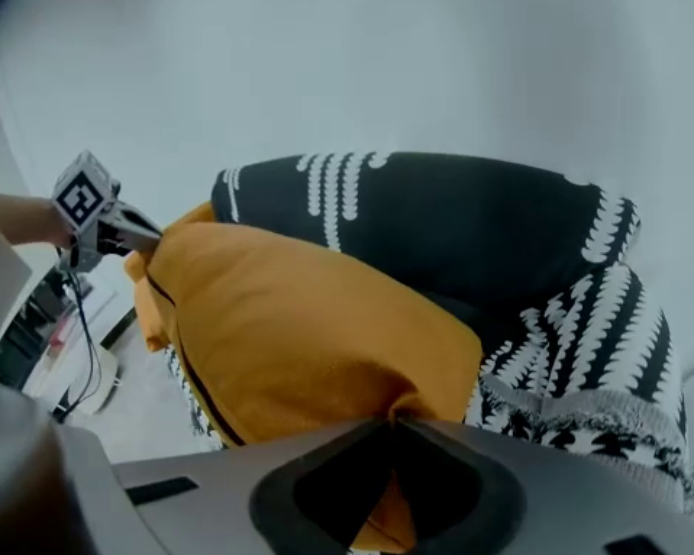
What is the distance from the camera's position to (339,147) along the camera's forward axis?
1.809ft

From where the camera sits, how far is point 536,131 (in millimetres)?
248

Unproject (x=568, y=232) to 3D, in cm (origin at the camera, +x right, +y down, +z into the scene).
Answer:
(33.7, -8.4, 23.6)

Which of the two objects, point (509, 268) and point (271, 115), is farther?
point (271, 115)

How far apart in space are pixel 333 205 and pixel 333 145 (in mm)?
166

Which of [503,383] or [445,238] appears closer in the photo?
[503,383]

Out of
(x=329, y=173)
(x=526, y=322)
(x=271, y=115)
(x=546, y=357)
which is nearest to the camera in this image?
(x=546, y=357)

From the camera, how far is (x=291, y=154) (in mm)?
685

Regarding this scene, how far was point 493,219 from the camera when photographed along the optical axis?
0.32 metres

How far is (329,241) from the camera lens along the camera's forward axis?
630 mm

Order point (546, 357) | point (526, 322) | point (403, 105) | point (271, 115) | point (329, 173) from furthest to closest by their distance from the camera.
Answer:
point (271, 115) > point (329, 173) > point (403, 105) > point (526, 322) > point (546, 357)

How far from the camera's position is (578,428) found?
10.5 centimetres

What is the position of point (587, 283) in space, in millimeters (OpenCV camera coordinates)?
(358, -4, 212)

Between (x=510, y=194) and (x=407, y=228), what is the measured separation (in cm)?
21.0

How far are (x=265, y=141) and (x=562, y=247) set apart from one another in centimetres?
90.5

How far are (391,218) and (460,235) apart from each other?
15.3 cm

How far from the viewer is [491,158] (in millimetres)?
329

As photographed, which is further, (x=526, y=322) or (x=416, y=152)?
(x=416, y=152)

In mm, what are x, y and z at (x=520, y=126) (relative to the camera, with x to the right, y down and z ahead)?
(273, -268, 263)

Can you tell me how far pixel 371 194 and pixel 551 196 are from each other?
35.2cm

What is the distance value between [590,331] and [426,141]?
441 millimetres

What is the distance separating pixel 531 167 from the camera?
0.879 ft

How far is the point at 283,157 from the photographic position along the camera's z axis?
2.361 ft
